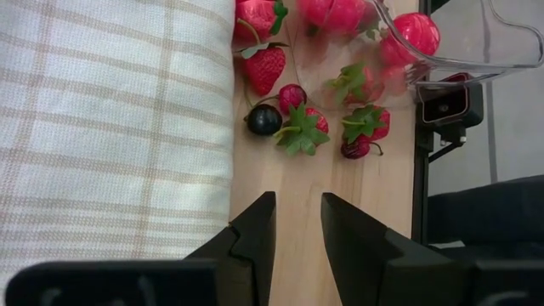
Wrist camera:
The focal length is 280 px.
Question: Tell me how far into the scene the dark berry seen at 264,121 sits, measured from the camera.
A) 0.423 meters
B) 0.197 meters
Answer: B

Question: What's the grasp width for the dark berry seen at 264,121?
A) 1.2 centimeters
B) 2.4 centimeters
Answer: B

